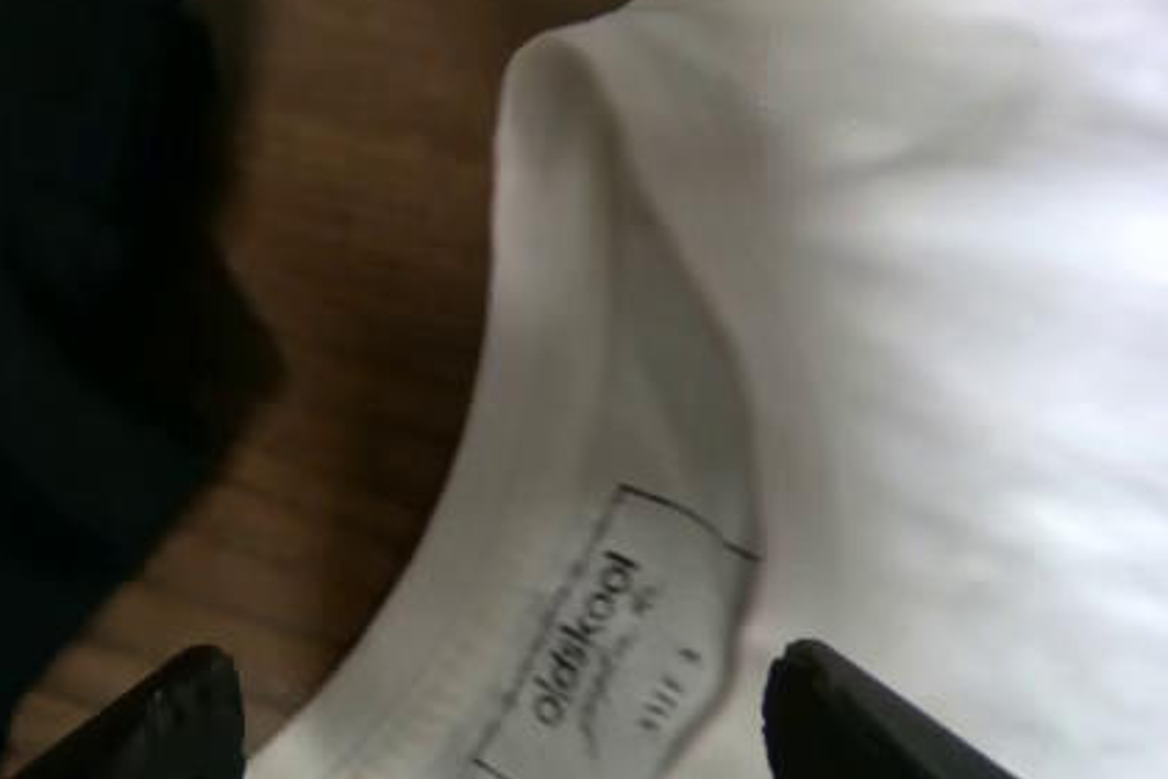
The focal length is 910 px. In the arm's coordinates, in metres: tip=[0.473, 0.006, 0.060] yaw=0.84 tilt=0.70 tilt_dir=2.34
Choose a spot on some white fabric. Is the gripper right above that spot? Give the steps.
White fabric: pixel (941, 185)
Where the gripper would land: (481, 654)
Gap right in the image ≈ 0.086 m
Gap up in the image ≈ 0.088 m
Image right, in the arm's axes = (cos(yaw), sin(yaw)) = (cos(0.84), sin(0.84)) = (0.667, 0.745)
Image up, in the arm's axes = (-sin(yaw), cos(yaw)) = (-0.745, 0.667)
Move = gap right * image right + gap up * image up = 0.086 * (0.667, 0.745) + 0.088 * (-0.745, 0.667) = (-0.008, 0.123) m
Target = tip + move = (0.473, 0.006) + (-0.008, 0.123) = (0.465, 0.129) m
Length of the move = sqrt((-0.008)^2 + 0.123^2) = 0.123 m
Lined up (within 0.02 m)? 0.123 >= 0.02, so no
